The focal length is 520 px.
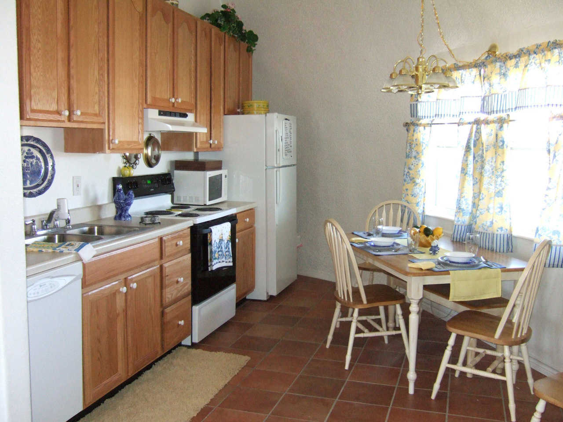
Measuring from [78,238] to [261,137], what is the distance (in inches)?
76.8

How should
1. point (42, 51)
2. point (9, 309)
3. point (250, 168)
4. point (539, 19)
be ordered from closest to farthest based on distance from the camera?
point (9, 309), point (42, 51), point (539, 19), point (250, 168)

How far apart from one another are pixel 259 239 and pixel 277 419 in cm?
207

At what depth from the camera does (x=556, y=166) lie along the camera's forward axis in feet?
9.72

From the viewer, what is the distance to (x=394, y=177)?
15.3ft

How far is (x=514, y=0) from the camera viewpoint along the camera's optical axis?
3375 mm

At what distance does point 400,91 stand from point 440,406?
5.91ft

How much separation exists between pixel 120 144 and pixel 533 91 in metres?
2.51

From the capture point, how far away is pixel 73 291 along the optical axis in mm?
2389

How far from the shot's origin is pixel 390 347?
3.57 metres

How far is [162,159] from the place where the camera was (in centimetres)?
420

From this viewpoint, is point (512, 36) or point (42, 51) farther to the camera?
point (512, 36)

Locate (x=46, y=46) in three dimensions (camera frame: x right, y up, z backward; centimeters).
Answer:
(-114, 80, -251)

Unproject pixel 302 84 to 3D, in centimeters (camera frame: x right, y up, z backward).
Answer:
(21, 125, -512)

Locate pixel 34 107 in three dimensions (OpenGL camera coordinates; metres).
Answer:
(-1.17, 0.49, -2.46)

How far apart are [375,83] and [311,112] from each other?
0.73 metres

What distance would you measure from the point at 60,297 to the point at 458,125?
2975 millimetres

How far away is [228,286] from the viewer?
3.98m

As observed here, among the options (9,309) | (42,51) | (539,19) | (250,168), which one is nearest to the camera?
(9,309)

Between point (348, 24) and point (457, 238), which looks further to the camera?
point (348, 24)

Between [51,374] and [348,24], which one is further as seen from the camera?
[348,24]

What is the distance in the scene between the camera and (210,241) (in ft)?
12.0

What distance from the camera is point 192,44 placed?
3939mm
